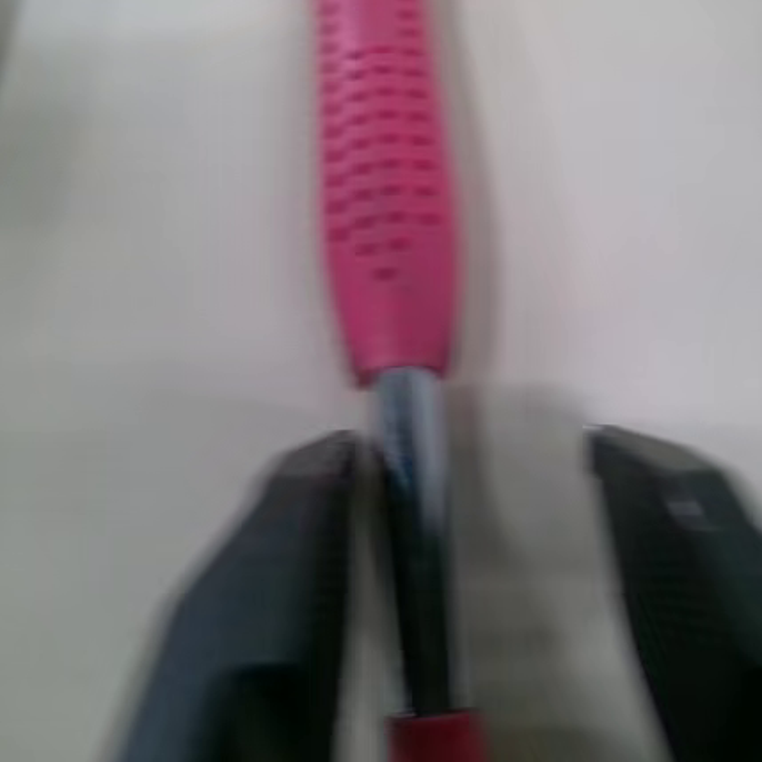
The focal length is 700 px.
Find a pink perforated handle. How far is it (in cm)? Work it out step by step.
Position in the image: (386, 173)
Endpoints: (322, 176), (448, 171)
Span in pixels = √((448 − 322)² + (176 − 171)²) = 126 px
Real span ≈ 1.8 cm
Depth = focal length × real span ÷ span in pixels = 700 × 1.8 ÷ 126 = 10.0 cm
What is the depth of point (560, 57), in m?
0.119
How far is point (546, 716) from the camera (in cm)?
8.7
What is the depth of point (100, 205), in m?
0.114
